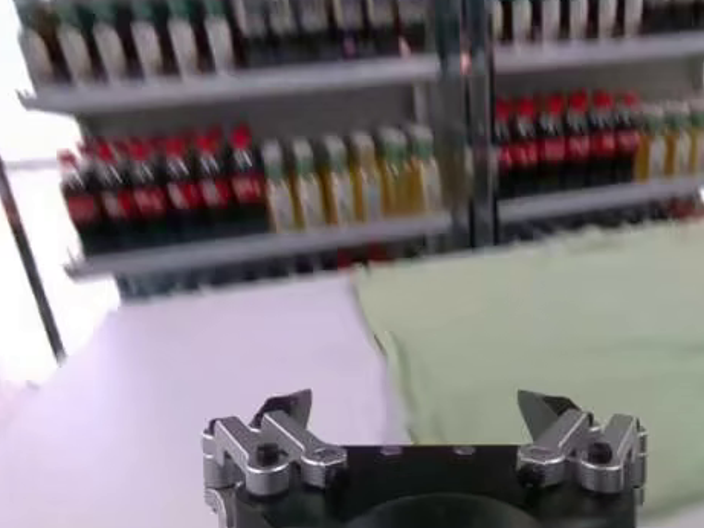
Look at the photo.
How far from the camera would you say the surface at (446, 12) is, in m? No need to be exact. About 1.00 m from the camera.
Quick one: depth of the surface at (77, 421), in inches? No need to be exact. The depth is 14 in.
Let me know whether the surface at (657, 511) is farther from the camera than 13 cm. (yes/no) yes
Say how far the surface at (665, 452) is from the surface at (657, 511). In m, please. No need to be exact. Roughly 0.05 m in a straight line.
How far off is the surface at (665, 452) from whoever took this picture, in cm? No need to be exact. Looks like 27 cm.
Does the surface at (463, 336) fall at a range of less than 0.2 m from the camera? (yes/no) no
